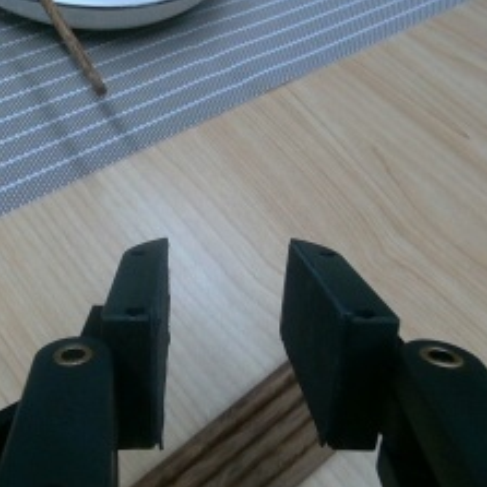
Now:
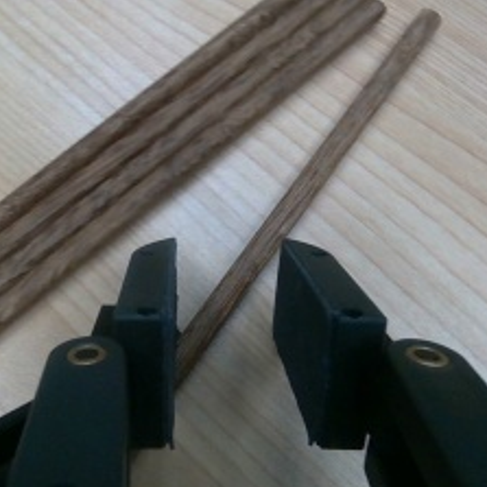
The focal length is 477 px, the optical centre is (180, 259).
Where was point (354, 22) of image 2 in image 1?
hidden
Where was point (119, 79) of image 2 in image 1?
[198, 392]
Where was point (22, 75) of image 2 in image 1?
hidden
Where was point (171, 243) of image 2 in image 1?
on the gripper
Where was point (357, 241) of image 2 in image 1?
out of view
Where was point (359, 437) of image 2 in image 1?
on the gripper
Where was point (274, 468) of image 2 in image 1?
out of view
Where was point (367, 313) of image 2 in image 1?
on the gripper
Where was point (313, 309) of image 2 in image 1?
on the gripper
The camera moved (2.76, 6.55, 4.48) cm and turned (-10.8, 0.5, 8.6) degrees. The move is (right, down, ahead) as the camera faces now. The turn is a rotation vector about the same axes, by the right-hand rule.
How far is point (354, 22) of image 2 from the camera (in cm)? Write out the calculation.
Same point in image 1: hidden, so can't triangulate
Depth by eye ≈ 14.4 cm
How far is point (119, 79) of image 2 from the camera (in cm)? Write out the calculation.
Same point in image 1: (198, 392)
Lens distortion: small
Corrected for the turn = (198, 392) rotated by (10.8, -0.5, -8.6) degrees = (206, 295)
Parallax in y = 295 − 79 = 216 px
Pixels from centre = 295 − 259 = 36 px
Depth = (focal length × move down − pixels from centre × move ahead) ÷ parallax = (477 × 6.55 − 36 × 4.48) ÷ 216 = (3124.35 − 161.28) ÷ 216 = 2963.07 ÷ 216 = 13.7 cm
